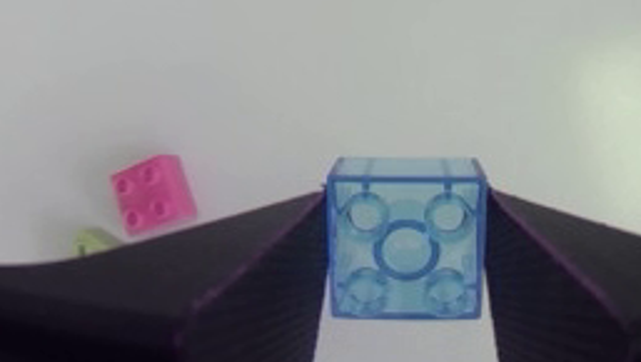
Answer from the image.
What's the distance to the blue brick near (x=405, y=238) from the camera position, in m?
0.104 m.
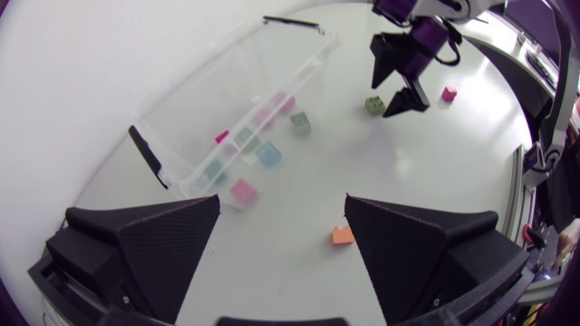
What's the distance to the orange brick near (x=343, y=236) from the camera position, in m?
0.250 m.
